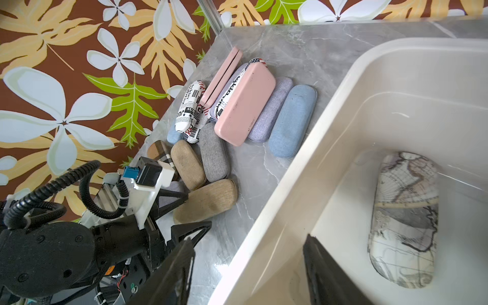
Prompt: On the image's horizontal axis, does the storage tub at pixel (409, 102) fall left or right of the light blue case at pixel (287, 136)?
A. left
B. right
Response: B

Prompt: To reach the storage tub at pixel (409, 102), which way would the pink case at pixel (243, 109) need to slide across the image, right or left?
A. right
B. left
Response: A

Prompt: Which is it for the storage tub at pixel (409, 102) to reach the light blue case at pixel (287, 136): farther from the camera, or closer to it?
A. farther
B. closer
Response: A

Prompt: If a person carried the storage tub at pixel (409, 102) to the pink case at pixel (243, 109), would they be moving it farther from the camera or closer to the camera?
A. farther
B. closer
Response: A

Prompt: Does the width of the light blue case at pixel (287, 136) exceed 4.3 cm?
A. No
B. Yes
Response: B

Prompt: Hey, can you tell me if the pink case at pixel (243, 109) is wider than 3 cm?
A. No
B. Yes
Response: B

